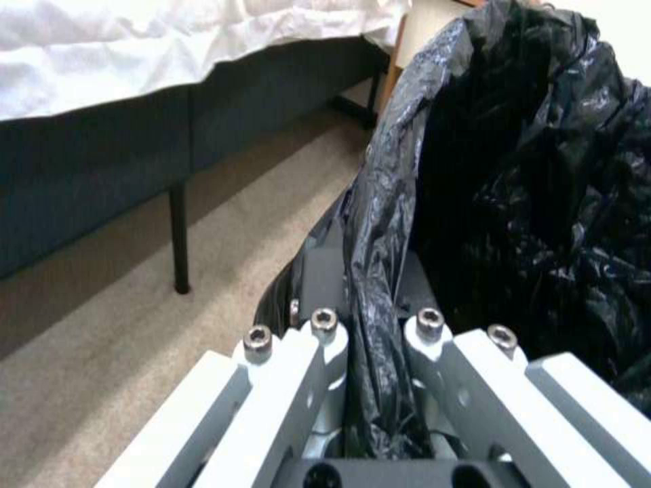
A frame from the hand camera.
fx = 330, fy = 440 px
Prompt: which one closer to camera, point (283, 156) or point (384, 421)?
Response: point (384, 421)

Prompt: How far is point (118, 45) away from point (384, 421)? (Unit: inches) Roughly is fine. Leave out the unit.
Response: 13

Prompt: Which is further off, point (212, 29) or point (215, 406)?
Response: point (212, 29)

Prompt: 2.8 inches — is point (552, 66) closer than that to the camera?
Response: No

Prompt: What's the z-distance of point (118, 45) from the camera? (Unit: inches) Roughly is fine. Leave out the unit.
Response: 11

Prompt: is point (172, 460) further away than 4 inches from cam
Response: No

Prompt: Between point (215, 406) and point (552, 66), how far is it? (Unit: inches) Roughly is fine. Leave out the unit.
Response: 7

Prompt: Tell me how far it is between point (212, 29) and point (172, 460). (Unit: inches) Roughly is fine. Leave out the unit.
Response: 15

